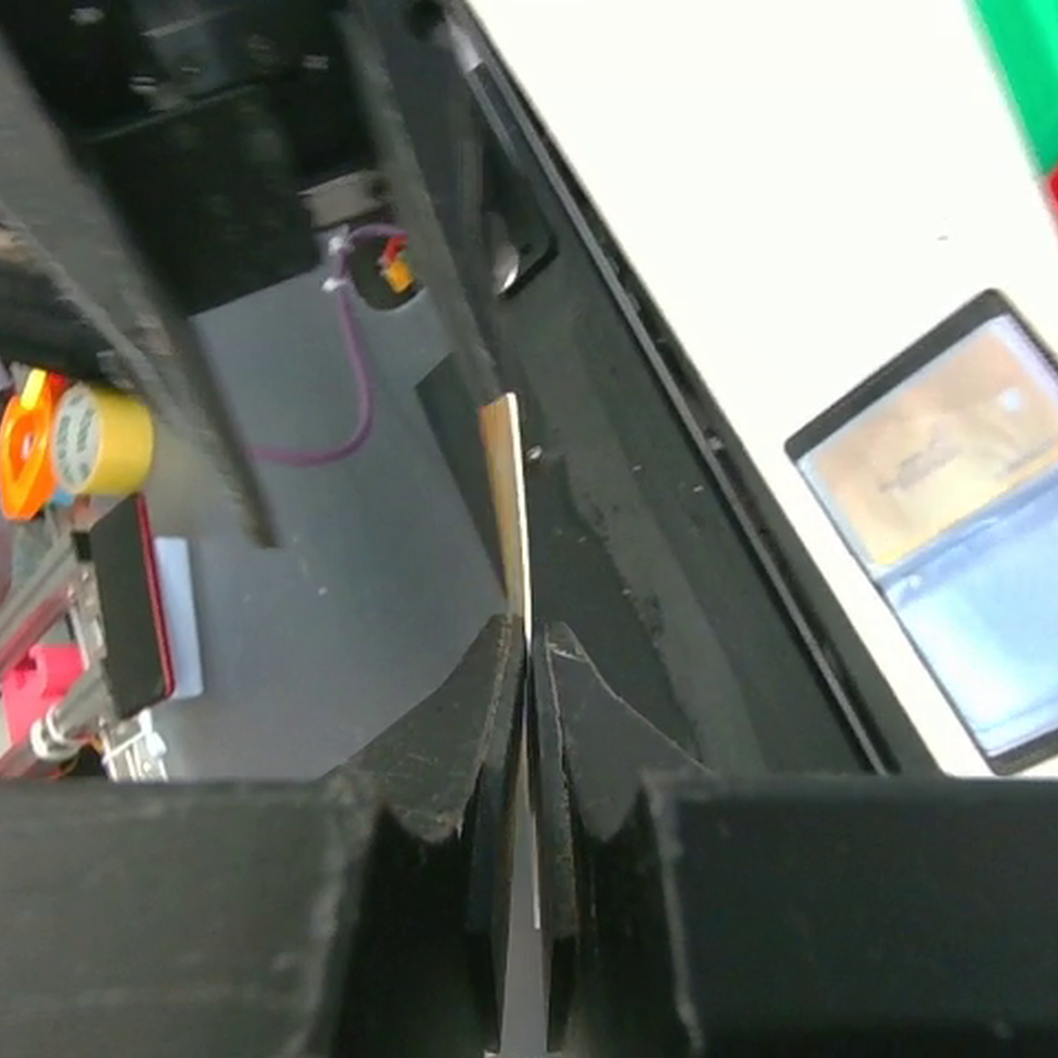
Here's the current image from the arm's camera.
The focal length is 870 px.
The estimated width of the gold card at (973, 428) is 5.9 centimetres.
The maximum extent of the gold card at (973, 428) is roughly 8.8 centimetres.
